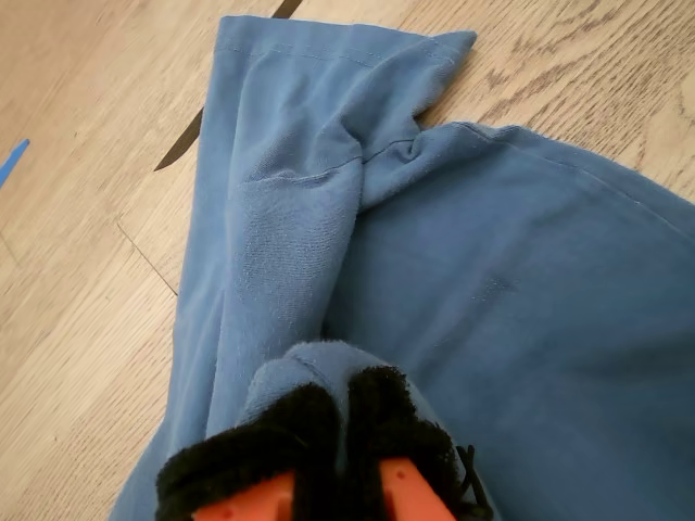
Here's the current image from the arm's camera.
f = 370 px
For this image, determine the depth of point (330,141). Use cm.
I'd say 18.9 centimetres.

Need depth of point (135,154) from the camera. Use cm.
The camera is 27.2 centimetres from point (135,154).

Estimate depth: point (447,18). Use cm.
I'd say 20.0 centimetres.

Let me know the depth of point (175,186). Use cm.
It's 25.1 centimetres away.

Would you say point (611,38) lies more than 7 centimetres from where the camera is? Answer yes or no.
yes

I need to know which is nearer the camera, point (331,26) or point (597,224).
Point (597,224).

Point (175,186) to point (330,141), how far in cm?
~12.1 centimetres

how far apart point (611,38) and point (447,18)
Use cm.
Just about 7.9 centimetres.

